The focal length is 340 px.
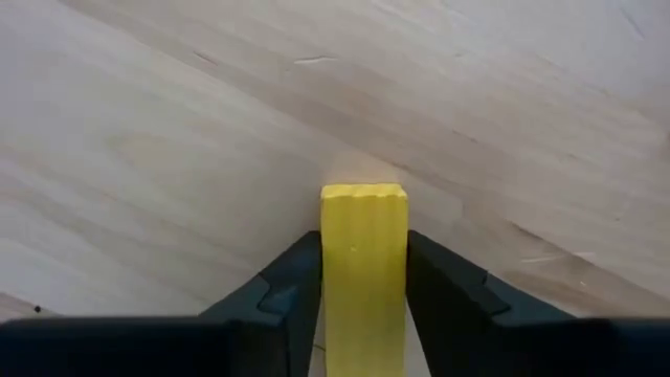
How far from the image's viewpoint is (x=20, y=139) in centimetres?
10.0

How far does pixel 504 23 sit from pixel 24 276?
0.167 meters

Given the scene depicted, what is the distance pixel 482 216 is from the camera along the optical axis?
0.349 ft

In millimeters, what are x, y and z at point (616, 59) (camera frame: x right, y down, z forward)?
(80, -37, 96)

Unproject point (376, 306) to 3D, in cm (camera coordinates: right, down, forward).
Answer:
(1.2, 3.3, 9.5)

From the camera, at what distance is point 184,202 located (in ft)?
0.344

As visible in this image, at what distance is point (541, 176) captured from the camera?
103 millimetres

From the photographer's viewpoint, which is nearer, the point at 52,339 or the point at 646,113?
the point at 52,339

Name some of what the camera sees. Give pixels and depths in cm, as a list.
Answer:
- yellow block (363, 262): 9.3 cm

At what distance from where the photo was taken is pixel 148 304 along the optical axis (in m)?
0.113

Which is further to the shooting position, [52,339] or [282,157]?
[282,157]

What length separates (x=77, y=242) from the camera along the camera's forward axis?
10.8cm

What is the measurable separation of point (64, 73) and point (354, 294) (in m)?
0.103

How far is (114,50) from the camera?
0.094 metres

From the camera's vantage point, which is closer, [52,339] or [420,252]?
[52,339]

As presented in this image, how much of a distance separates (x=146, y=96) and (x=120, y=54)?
0.013 meters

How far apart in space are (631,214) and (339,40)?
0.105m

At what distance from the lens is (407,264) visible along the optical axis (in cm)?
9.7
